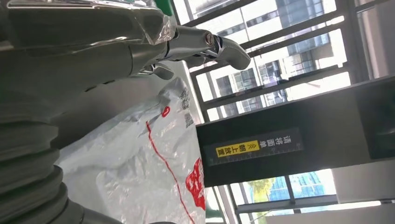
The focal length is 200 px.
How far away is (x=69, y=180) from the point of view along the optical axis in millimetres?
187
